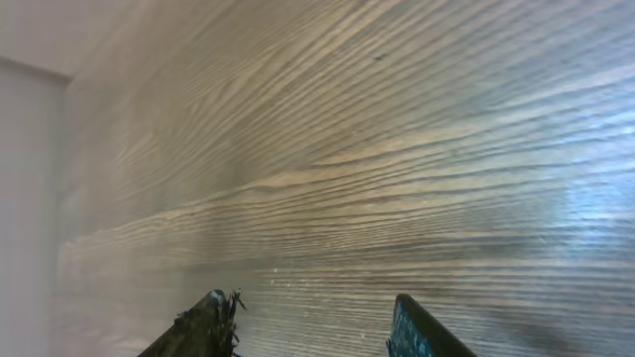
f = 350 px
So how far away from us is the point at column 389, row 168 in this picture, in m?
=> 0.244 metres
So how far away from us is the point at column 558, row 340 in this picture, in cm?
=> 17.2 centimetres
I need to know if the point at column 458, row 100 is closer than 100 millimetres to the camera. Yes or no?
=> no
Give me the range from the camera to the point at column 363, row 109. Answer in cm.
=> 26.3 centimetres
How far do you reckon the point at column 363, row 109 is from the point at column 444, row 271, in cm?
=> 12.7 centimetres
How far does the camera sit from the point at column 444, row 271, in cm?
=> 21.2 centimetres
